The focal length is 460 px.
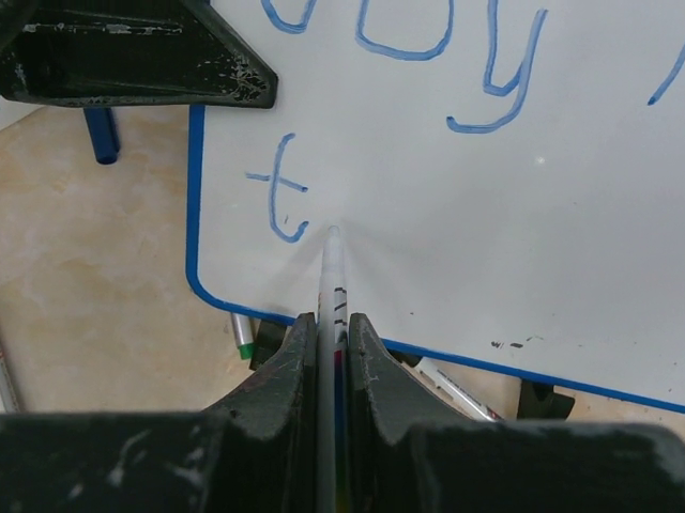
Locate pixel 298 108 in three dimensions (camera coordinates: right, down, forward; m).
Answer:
(-0.017, -0.056, 0.175)

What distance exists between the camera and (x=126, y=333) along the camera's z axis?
247 millimetres

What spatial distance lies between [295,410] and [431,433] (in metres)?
0.045

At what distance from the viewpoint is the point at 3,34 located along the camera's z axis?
0.109 metres

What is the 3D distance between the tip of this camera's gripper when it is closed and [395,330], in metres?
0.092

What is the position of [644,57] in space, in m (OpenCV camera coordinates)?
(0.102, -0.067, 0.153)

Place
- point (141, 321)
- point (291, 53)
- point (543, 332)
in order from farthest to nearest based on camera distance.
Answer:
point (141, 321) > point (543, 332) > point (291, 53)

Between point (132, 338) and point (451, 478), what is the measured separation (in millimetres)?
247

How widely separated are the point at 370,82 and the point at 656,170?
0.377 feet

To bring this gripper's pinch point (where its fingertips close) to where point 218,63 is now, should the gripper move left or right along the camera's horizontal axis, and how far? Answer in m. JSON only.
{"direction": "left", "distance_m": 0.040}

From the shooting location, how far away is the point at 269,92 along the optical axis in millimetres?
165

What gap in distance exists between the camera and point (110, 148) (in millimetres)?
265

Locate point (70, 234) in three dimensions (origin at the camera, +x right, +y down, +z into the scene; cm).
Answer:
(-15.0, -1.2, 25.6)

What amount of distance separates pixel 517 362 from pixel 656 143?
124mm

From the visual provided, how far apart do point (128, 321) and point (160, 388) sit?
0.040 metres

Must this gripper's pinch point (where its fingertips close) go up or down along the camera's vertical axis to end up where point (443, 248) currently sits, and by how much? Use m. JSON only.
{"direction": "up", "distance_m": 0.025}

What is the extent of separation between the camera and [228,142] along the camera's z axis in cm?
18.5

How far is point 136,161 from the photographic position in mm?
271

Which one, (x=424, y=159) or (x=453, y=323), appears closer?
(x=424, y=159)

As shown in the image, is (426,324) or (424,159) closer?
(424,159)

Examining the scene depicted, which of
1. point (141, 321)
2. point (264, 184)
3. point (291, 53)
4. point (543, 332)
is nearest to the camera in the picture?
point (291, 53)

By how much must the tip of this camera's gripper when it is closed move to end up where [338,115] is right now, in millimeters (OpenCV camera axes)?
(0, -75, 26)

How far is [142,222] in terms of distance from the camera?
263 mm

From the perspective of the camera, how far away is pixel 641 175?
0.579 ft

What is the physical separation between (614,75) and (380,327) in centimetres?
14.6

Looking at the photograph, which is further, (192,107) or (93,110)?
(93,110)

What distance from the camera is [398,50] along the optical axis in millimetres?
160
